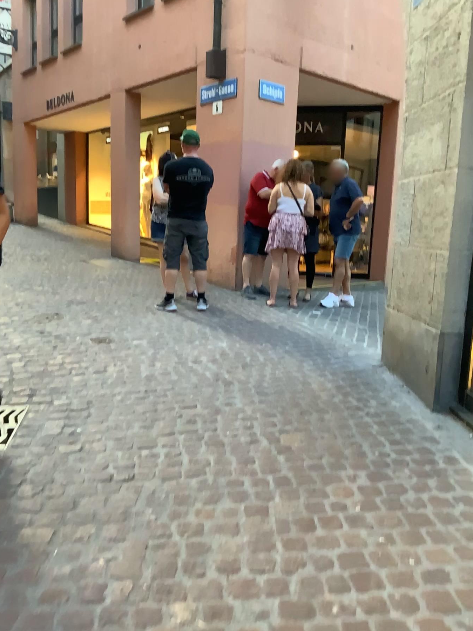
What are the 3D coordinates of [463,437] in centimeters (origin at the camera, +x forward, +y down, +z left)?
(290, 64, -118)

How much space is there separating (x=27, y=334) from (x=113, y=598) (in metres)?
3.20

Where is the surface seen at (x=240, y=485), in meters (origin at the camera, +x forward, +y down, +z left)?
(2.37, 0.72, -0.02)

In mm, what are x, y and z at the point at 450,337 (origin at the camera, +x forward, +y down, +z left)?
(3086, 124, -1186)

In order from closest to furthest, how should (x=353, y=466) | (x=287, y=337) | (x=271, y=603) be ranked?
(x=271, y=603) < (x=353, y=466) < (x=287, y=337)

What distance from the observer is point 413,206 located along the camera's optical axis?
3586 millimetres

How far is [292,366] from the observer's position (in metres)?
4.05

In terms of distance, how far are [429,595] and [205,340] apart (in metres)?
3.09

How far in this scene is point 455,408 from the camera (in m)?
3.15

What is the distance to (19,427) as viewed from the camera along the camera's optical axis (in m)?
2.86

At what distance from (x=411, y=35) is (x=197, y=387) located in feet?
8.85

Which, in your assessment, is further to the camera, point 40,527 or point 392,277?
point 392,277

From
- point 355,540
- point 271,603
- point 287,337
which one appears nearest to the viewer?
point 271,603

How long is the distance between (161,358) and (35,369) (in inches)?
34.2

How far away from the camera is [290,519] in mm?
2120

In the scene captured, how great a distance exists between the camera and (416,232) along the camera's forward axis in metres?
3.54

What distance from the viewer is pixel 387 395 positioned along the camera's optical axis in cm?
355

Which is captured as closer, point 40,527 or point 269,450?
point 40,527

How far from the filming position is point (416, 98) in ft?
11.6

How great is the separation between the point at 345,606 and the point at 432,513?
69 cm

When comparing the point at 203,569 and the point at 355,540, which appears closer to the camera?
the point at 203,569

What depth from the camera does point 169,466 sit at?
2498mm

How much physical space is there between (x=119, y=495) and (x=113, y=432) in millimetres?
625
